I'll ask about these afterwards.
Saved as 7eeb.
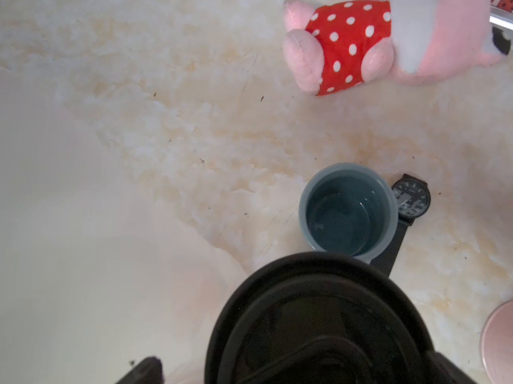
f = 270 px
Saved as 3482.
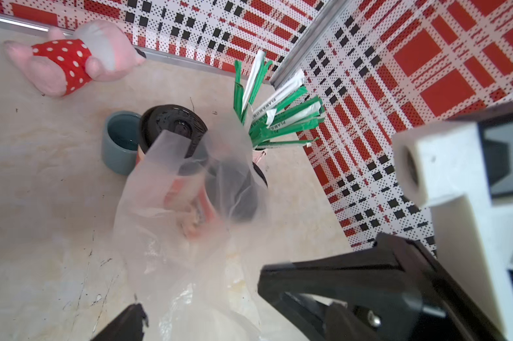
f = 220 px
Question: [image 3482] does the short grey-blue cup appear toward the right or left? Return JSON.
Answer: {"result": "left"}

